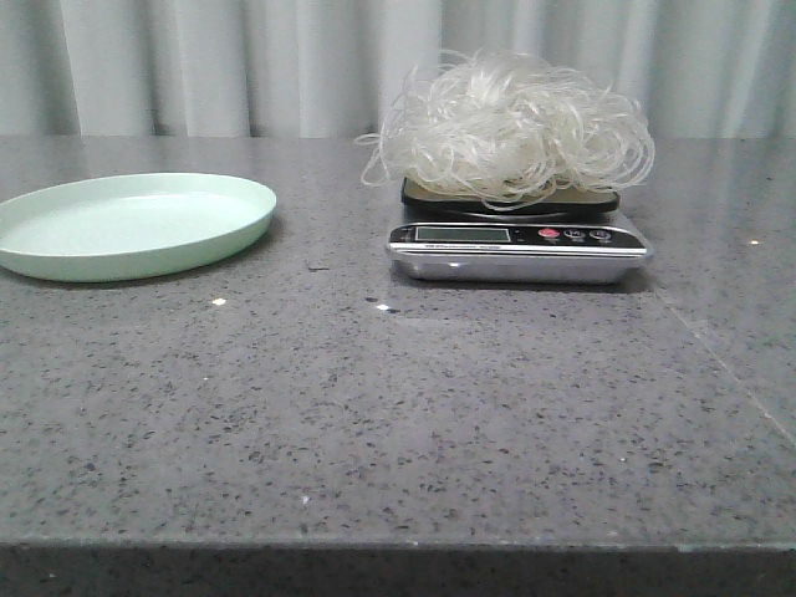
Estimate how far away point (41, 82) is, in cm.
78.5
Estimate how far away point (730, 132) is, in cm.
75.7
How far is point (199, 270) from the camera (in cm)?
35.7
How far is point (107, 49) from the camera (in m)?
0.732
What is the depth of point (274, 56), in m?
0.785
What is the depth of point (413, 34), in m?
0.719
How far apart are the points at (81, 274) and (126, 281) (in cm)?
2.3
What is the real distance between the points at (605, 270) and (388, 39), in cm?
52.8
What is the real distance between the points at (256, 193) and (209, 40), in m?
0.369
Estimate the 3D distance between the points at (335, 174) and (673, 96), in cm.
46.0
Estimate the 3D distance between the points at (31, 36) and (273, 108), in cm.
30.6
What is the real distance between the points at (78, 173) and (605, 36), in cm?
74.1
